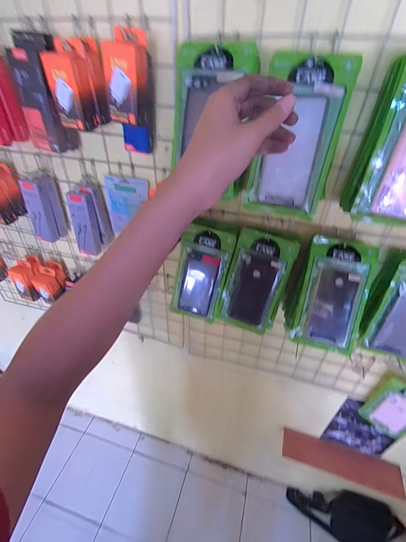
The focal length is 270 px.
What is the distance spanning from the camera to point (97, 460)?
4.337 feet

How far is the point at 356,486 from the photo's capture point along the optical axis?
112.2cm

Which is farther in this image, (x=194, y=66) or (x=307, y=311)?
(x=307, y=311)

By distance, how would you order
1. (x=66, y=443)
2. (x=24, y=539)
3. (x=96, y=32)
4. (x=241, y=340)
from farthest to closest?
(x=66, y=443), (x=24, y=539), (x=241, y=340), (x=96, y=32)

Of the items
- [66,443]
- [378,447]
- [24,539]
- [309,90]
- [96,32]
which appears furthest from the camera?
[66,443]

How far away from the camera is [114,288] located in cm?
24.6

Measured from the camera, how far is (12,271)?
0.796 metres

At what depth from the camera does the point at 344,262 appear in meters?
0.486

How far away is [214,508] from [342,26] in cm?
166.9

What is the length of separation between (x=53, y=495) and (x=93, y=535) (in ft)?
0.832

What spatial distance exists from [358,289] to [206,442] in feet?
3.928

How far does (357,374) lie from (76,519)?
1322mm

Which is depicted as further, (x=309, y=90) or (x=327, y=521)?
(x=327, y=521)

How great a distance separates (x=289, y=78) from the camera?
0.363 meters

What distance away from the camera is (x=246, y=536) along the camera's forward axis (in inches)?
45.33

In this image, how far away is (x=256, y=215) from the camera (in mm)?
563

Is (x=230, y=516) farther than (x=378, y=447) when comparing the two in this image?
Yes

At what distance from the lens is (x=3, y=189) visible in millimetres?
656

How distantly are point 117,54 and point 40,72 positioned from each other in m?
0.160

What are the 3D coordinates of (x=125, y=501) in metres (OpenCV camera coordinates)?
(-0.355, 1.050, 1.211)

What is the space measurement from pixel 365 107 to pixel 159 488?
161.2cm

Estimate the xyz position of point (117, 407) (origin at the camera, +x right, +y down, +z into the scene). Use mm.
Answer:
(-445, 707, 1374)

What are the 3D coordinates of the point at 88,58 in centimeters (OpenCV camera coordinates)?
(-18.8, -35.1, 43.8)
